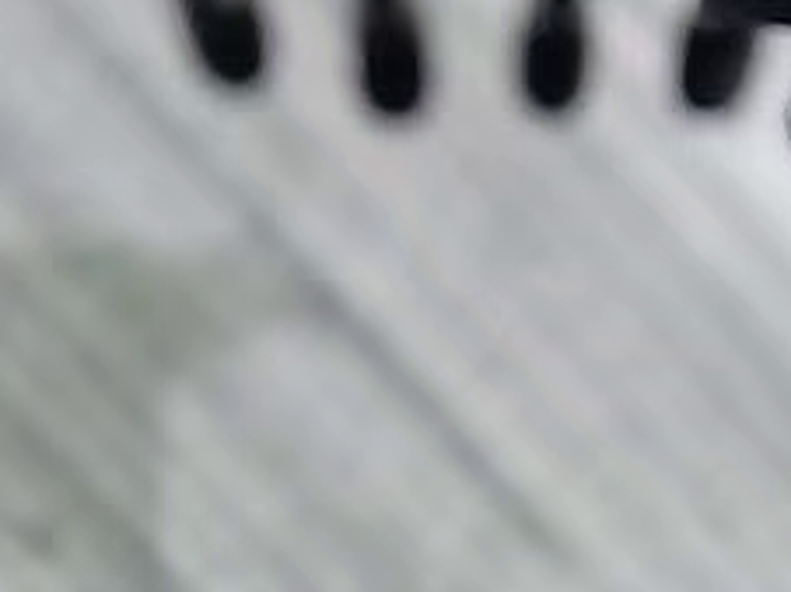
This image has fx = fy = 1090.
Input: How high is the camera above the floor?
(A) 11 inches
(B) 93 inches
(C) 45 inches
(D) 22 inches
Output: (A) 11 inches
